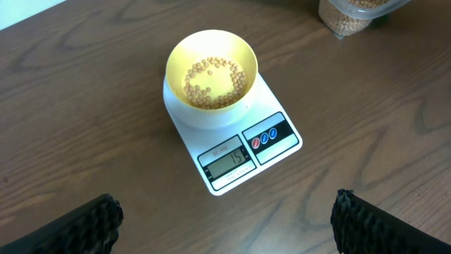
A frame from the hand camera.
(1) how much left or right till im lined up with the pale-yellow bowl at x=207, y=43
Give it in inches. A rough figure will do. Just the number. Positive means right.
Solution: -1
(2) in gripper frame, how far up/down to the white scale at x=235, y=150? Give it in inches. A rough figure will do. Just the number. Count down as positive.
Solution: 4
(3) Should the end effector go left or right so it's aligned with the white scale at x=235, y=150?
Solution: right
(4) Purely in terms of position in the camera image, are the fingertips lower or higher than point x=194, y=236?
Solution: higher
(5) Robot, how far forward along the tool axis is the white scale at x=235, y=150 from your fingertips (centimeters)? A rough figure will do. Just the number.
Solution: 21
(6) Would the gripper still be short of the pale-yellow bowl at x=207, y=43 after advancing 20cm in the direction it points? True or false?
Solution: true
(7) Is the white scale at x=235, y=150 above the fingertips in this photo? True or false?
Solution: true
